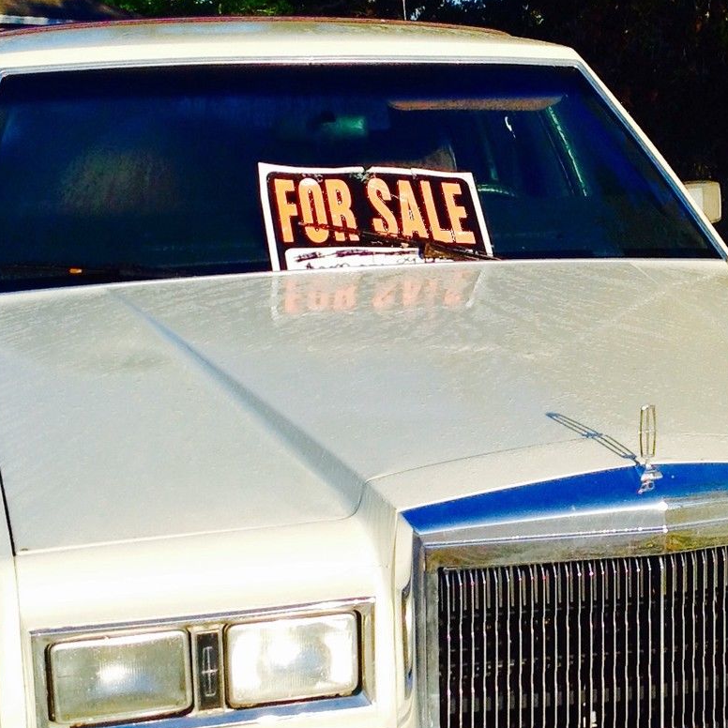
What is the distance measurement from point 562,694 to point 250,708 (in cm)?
47

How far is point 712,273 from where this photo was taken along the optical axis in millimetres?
3870

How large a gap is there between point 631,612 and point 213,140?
193cm

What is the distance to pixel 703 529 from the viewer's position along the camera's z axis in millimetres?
2324

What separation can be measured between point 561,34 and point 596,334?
27.3 ft

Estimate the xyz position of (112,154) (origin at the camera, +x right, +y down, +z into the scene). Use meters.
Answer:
(-0.59, -0.50, 3.82)

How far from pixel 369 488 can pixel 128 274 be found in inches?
57.2

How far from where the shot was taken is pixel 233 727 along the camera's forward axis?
2.35 m

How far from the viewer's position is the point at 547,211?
4061 millimetres

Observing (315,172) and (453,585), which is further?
(315,172)

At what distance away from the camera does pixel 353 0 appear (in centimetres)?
1982

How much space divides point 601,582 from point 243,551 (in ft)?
1.74

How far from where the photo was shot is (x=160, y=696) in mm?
2330

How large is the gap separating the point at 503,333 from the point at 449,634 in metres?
0.93

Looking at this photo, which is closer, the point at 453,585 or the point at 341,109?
the point at 453,585

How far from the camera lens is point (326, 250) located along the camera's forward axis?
375 centimetres

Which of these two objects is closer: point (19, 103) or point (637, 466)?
point (637, 466)

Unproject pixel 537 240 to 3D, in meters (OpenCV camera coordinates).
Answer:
(0.44, -0.31, 3.97)

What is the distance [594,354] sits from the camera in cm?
295

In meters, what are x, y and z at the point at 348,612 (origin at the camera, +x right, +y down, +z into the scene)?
(-0.02, 0.37, 2.36)

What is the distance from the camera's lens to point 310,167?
12.6 feet
